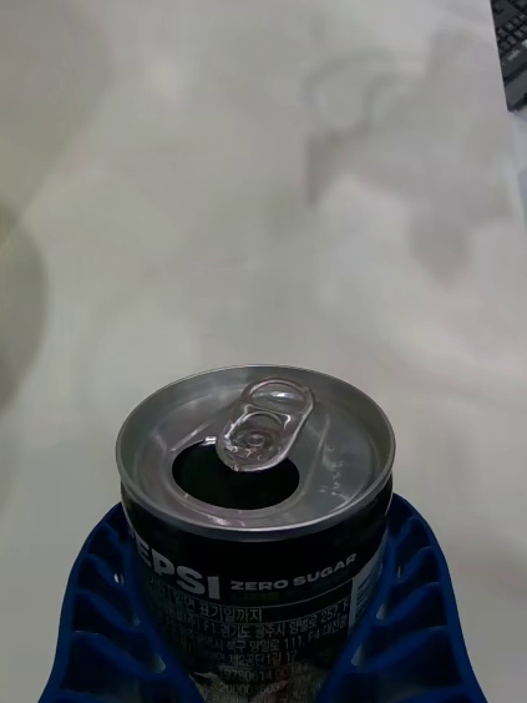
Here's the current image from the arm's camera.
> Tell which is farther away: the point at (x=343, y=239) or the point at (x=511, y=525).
the point at (x=343, y=239)
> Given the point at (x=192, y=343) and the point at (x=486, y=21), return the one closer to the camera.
the point at (x=192, y=343)
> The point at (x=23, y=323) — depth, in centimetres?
roughly 33.6 centimeters
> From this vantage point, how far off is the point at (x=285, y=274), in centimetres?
roughly 37.7 centimeters
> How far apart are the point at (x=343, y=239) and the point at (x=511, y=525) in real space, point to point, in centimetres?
roughly 24.2 centimeters
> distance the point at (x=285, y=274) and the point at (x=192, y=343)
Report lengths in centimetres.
roughly 9.1 centimeters
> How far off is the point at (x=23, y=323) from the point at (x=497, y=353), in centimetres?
roughly 35.2 centimeters
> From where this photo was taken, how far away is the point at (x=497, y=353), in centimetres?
roughly 38.1 centimeters
